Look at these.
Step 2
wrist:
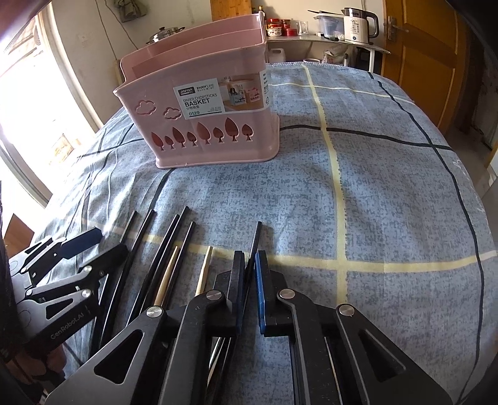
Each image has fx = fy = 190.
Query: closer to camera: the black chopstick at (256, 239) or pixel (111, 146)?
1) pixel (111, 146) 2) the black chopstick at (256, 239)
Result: 2
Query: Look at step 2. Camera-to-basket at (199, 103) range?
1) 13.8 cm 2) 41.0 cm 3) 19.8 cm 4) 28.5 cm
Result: 1
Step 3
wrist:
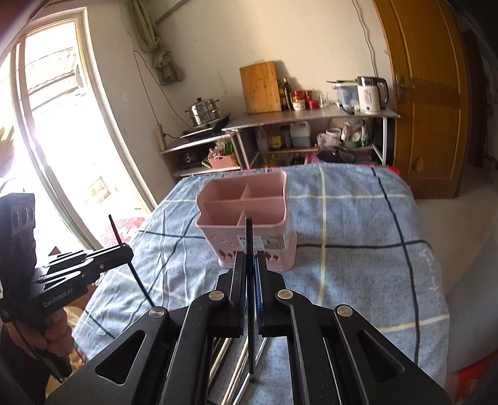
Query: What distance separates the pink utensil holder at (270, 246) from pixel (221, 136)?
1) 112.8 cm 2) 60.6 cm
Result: 1
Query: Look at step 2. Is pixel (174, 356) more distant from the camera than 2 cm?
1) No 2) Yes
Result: 2
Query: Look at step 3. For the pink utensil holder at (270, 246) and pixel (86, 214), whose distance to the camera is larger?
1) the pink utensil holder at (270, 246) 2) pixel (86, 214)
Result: 2
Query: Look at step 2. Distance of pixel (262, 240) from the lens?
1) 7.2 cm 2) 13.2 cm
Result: 2
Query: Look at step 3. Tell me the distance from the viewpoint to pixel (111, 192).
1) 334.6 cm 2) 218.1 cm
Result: 1
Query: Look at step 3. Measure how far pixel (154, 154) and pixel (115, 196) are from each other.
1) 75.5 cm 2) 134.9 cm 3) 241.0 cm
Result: 3
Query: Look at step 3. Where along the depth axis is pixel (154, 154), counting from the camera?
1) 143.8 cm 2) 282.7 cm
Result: 1
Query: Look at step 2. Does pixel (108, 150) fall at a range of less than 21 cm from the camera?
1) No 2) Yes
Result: 1
